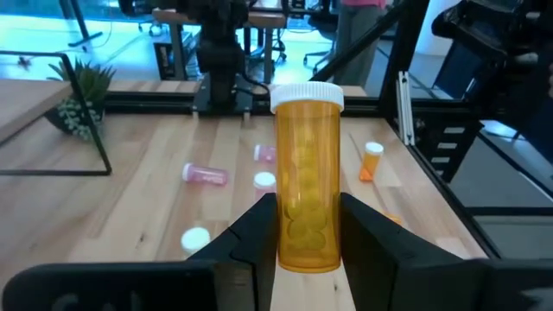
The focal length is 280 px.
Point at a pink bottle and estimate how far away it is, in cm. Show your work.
Pixel: (196, 174)
Edges: (183, 171), (226, 180)
Apparent span = sqrt((226 - 183)**2 + (180 - 171)**2) = 44 px
True span ~ 6.5 cm
Distance from the camera = focal length * true span / apparent span = 280 * 6.5 / 44 = 41.4 cm
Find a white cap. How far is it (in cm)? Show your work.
Pixel: (312, 91)
Edges: (270, 97), (343, 95)
Apparent span = sqrt((343 - 270)**2 + (97 - 95)**2) = 73 px
True span ~ 2.5 cm
Distance from the camera = focal length * true span / apparent span = 280 * 2.5 / 73 = 9.6 cm
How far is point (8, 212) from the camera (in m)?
0.357
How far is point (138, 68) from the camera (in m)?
3.004
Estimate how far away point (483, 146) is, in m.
2.231
